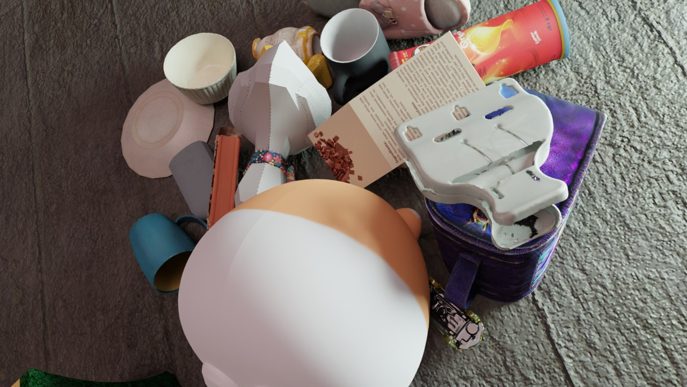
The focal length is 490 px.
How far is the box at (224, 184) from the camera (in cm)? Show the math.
Opposite edges: (223, 126), (212, 225)
Real size: about 14.2 cm
Size in pixels = sqrt((223 - 212)^2 + (225 - 126)^2) = 100 px
Depth = focal length * real size / size in pixels = 490 * 14.2 / 100 = 69.6 cm
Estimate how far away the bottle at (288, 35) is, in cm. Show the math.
Opposite edges: (251, 48), (314, 52)
Real size: about 9.9 cm
Size in pixels = sqrt((314 - 251)^2 + (52 - 48)^2) = 63 px
Depth = focal length * real size / size in pixels = 490 * 9.9 / 63 = 77.0 cm
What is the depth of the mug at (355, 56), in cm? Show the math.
Opposite edges: (344, 10), (363, 90)
Real size: about 11.7 cm
Size in pixels = sqrt((363 - 344)^2 + (90 - 10)^2) = 82 px
Depth = focal length * real size / size in pixels = 490 * 11.7 / 82 = 69.9 cm
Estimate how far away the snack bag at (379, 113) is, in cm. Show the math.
Opposite edges: (328, 166), (472, 65)
Real size: about 21.4 cm
Size in pixels = sqrt((472 - 328)^2 + (166 - 65)^2) = 176 px
Depth = focal length * real size / size in pixels = 490 * 21.4 / 176 = 59.6 cm
